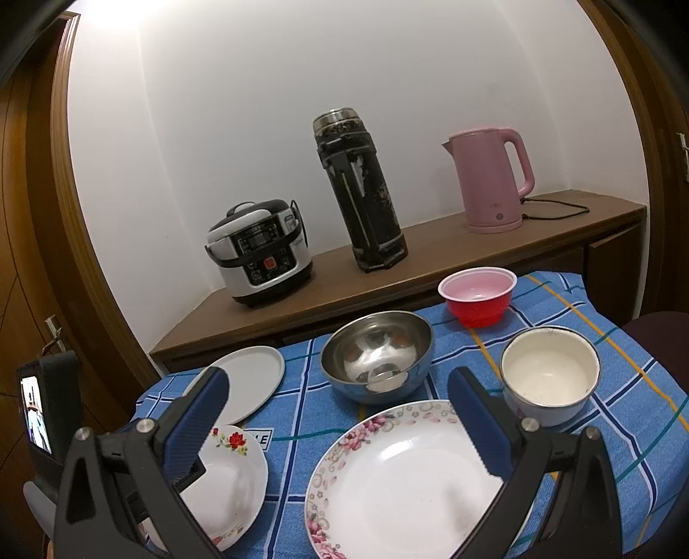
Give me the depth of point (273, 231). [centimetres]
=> That's 51.1 centimetres.
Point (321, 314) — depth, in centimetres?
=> I'd estimate 45.8 centimetres.
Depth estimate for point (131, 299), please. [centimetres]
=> Estimated at 51.7 centimetres.
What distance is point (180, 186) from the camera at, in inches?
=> 29.6 inches from the camera.
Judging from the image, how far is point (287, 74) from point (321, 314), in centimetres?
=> My estimate is 75.2 centimetres.
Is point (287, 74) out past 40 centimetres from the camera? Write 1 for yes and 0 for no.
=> 1
